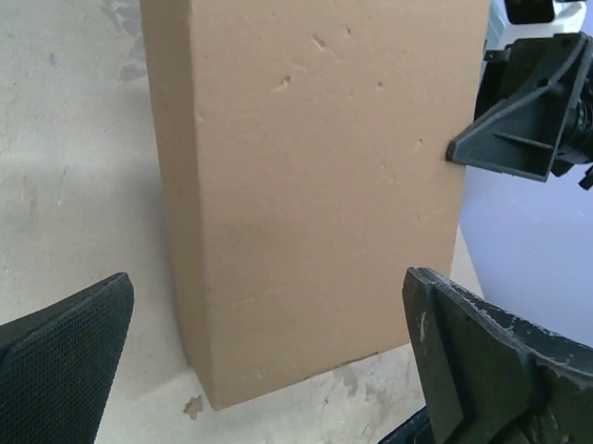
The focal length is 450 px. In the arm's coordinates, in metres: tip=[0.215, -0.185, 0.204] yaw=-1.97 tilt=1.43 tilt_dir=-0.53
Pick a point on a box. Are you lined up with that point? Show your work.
Box: pixel (315, 40)
Where the gripper would land if lowered straight down: (58, 363)
Offset right in the picture ≈ 0.016 m
Offset up in the picture ≈ 0.123 m
Picture right, in the arm's axes = (cos(yaw), sin(yaw)) = (cos(-1.97), sin(-1.97)) = (-0.389, -0.921)
Picture up, in the arm's axes = (-sin(yaw), cos(yaw)) = (0.921, -0.389)
Move = offset right * picture right + offset up * picture up = 0.016 * (-0.389, -0.921) + 0.123 * (0.921, -0.389) = (0.107, -0.063) m
Target = tip + move = (0.215, -0.185) + (0.107, -0.063) = (0.322, -0.248) m
Length of the move = sqrt(0.107^2 + (-0.063)^2) = 0.124 m
Lined up (within 0.02 m)? 0.124 >= 0.02, so no
